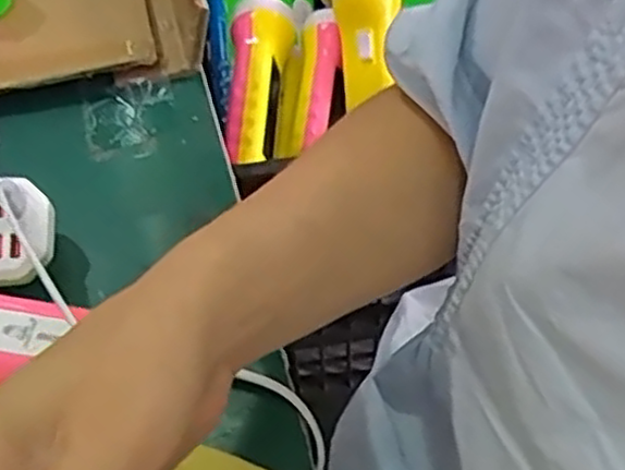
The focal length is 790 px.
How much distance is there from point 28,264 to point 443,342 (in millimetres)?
198

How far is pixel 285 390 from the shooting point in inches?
14.00

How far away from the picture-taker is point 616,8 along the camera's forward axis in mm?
234

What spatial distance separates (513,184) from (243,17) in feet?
1.318

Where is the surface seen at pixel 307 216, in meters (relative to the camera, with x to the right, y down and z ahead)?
(-0.002, -0.007, 0.299)

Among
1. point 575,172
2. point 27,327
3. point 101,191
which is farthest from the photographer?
point 101,191

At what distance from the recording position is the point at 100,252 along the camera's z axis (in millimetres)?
413

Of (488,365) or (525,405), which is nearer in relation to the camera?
(525,405)

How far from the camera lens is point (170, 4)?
501mm

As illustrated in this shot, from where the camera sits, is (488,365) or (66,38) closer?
(488,365)

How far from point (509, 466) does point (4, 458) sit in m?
0.176

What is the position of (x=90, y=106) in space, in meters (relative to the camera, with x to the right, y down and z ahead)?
(-0.129, -0.075, 0.459)

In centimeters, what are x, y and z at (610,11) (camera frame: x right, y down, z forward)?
(9.0, -6.7, 23.7)

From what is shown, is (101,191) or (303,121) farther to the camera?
(303,121)

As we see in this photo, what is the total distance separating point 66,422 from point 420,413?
0.245 m

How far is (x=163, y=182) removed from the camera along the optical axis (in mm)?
438

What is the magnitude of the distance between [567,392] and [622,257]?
0.055 meters

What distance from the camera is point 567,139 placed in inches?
9.89

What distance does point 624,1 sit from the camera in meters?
0.231

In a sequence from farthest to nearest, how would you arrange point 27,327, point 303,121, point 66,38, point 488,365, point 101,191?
point 303,121 → point 66,38 → point 101,191 → point 27,327 → point 488,365

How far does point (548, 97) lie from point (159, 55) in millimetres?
279

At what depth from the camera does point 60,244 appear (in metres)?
0.399

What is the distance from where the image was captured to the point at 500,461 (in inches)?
11.62
